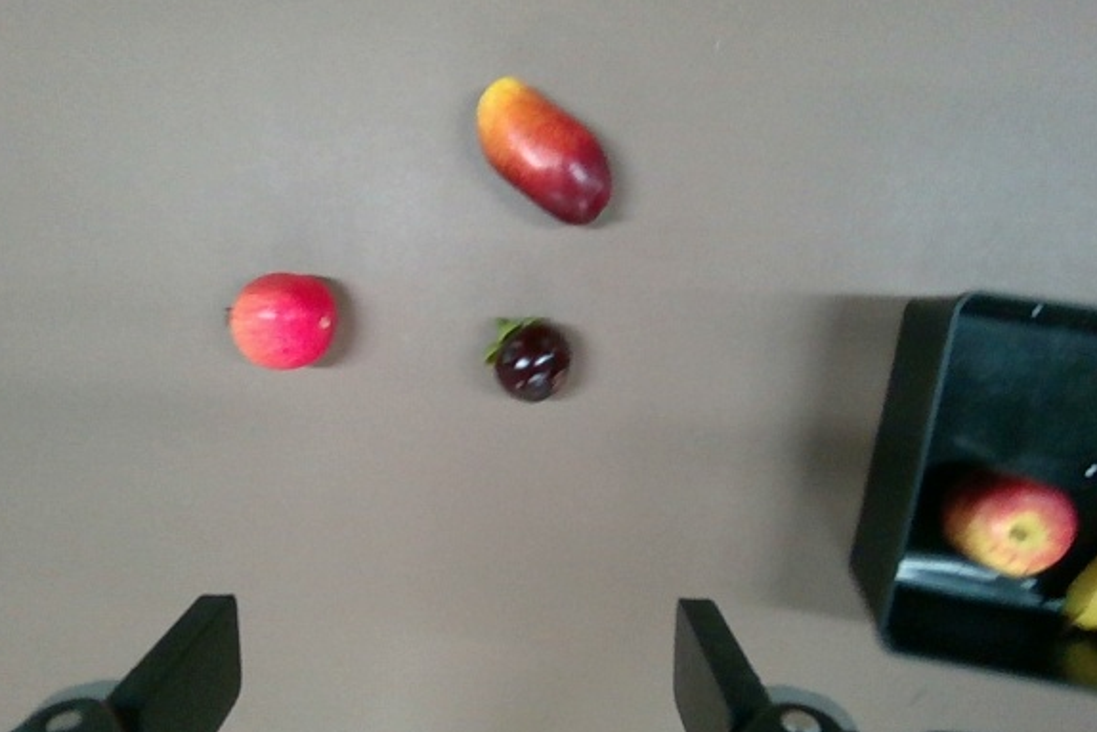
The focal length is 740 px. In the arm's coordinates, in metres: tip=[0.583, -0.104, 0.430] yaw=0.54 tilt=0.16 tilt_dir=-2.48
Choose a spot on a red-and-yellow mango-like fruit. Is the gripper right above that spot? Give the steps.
Red-and-yellow mango-like fruit: at (532, 142)
Going straight down, the gripper lands at: (577, 374)
Error right in the image ≈ -0.025 m
Error up in the image ≈ 0.171 m
Image right, in the arm's axes = (cos(yaw), sin(yaw)) = (cos(0.54), sin(0.54)) = (0.858, 0.514)
Image up, in the arm's axes = (-sin(yaw), cos(yaw)) = (-0.514, 0.858)
Move = error right * image right + error up * image up = -0.025 * (0.858, 0.514) + 0.171 * (-0.514, 0.858) = (-0.109, 0.134) m
New position = tip + move = (0.583, -0.104) + (-0.109, 0.134) = (0.474, 0.030) m
Length of the move = sqrt((-0.109)^2 + 0.134^2) = 0.173 m
Lined up (within 0.02 m)? 0.173 >= 0.02, so no
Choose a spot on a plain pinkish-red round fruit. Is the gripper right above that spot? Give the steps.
Plain pinkish-red round fruit: at (281, 318)
Going straight down, the gripper lands at: (577, 374)
Error right in the image ≈ -0.214 m
Error up in the image ≈ 0.051 m
Image right, in the arm's axes = (cos(yaw), sin(yaw)) = (cos(0.54), sin(0.54)) = (0.858, 0.514)
Image up, in the arm's axes = (-sin(yaw), cos(yaw)) = (-0.514, 0.858)
Move = error right * image right + error up * image up = -0.214 * (0.858, 0.514) + 0.051 * (-0.514, 0.858) = (-0.210, -0.066) m
New position = tip + move = (0.583, -0.104) + (-0.210, -0.066) = (0.373, -0.170) m
Length of the move = sqrt((-0.210)^2 + (-0.066)^2) = 0.220 m
Lined up (within 0.02 m)? 0.220 >= 0.02, so no
